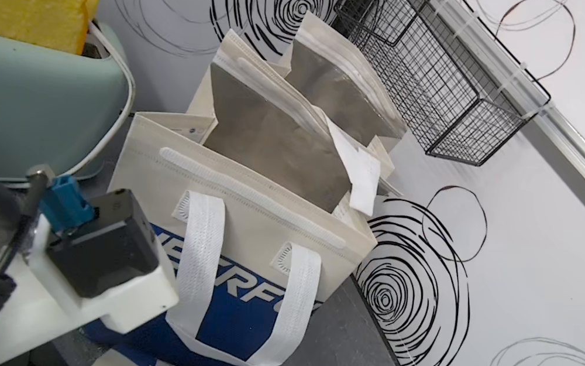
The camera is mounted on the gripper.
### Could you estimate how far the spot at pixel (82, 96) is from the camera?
0.465m

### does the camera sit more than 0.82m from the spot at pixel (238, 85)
no

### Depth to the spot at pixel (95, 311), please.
0.170m

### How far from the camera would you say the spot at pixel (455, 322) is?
0.598m

